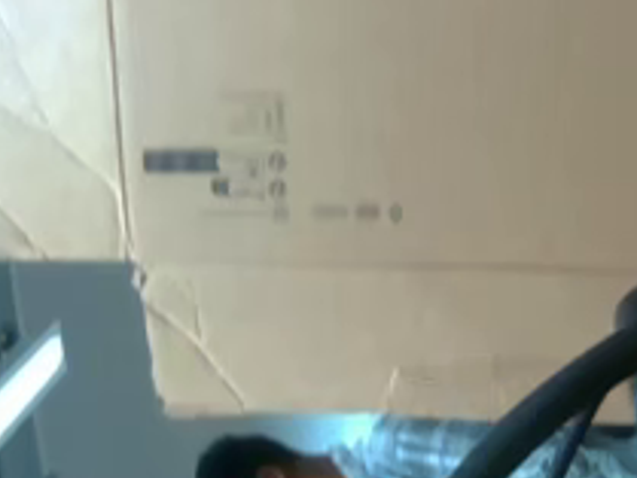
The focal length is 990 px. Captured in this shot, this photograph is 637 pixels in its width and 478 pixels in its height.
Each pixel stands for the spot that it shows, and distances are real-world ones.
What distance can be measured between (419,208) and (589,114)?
0.527 feet

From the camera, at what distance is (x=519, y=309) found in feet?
2.780

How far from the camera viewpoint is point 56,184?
2.966ft

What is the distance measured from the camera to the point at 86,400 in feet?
9.949

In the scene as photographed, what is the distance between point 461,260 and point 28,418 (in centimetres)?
236.6

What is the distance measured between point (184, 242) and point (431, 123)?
9.46 inches

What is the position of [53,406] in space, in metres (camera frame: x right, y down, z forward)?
(-0.807, 0.518, 3.047)

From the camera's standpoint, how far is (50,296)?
3.049 metres

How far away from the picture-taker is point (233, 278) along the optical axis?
34.81 inches

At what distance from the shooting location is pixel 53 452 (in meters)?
3.050

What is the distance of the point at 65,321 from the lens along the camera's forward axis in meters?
3.040

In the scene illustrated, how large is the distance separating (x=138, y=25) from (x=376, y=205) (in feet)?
0.832

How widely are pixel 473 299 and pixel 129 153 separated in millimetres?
327

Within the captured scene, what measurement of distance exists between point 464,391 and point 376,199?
18.6 cm

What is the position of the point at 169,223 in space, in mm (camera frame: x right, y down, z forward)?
(-130, -11, 890)

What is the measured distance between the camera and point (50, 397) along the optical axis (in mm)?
3049

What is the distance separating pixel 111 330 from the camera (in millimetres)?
3018

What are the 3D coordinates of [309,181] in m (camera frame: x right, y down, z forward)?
(-0.006, -0.048, 0.863)
